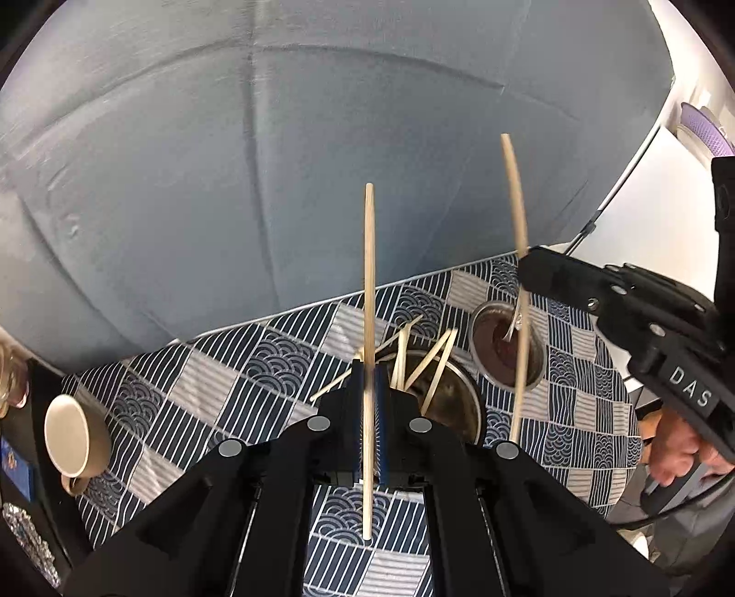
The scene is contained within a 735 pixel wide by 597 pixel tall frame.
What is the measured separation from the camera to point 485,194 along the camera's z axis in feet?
1.029

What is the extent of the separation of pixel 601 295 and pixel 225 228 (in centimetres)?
24.9

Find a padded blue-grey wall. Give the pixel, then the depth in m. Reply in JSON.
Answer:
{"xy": [275, 160], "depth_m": 0.175}

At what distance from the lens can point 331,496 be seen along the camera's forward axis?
0.851 feet

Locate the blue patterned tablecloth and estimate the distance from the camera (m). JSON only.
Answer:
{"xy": [229, 390], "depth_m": 0.300}

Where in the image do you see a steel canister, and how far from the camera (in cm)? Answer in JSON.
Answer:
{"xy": [455, 390], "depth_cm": 20.4}

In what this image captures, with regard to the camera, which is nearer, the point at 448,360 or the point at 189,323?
the point at 448,360

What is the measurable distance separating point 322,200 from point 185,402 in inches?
11.10

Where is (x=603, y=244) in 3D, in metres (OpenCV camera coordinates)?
(0.689, -0.158, 0.595)

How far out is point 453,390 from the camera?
20.5 centimetres

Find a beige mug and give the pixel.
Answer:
(69, 436)

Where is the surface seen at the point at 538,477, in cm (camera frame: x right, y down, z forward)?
(4.4, 4.6, 5.2)

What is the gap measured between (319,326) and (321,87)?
0.949ft

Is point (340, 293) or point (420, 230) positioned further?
point (340, 293)

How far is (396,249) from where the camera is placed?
344 mm

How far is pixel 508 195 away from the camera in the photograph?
0.338 metres

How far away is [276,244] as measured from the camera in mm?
251

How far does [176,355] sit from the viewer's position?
303mm

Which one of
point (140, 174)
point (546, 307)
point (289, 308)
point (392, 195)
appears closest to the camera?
point (140, 174)

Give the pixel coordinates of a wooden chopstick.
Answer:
(368, 275)

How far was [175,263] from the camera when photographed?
0.684 feet

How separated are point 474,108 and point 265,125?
0.572 ft
